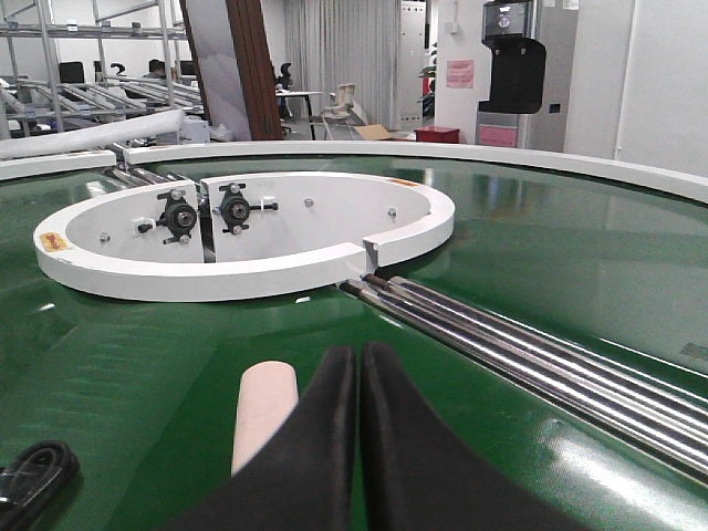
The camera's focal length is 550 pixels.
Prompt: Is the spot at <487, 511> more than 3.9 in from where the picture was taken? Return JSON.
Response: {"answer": false}

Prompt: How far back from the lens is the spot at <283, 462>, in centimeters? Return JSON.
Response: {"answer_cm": 7.4}

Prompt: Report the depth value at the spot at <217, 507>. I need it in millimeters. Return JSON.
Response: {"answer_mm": 63}

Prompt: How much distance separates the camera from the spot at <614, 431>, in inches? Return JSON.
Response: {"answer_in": 15.8}

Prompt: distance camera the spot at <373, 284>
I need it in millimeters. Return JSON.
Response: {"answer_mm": 678}

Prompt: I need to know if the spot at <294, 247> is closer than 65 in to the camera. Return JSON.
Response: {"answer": true}

